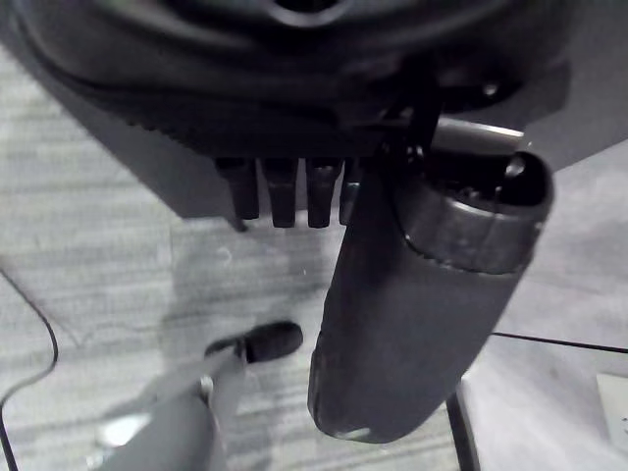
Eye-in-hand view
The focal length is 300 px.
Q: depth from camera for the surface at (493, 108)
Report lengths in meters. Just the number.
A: 0.063
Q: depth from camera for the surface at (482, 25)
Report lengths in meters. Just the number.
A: 0.043
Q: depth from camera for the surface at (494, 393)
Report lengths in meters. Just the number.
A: 0.534
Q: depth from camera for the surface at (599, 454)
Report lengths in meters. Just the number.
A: 0.350
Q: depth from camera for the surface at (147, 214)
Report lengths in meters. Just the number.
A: 0.614
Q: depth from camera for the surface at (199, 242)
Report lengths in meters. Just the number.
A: 0.620
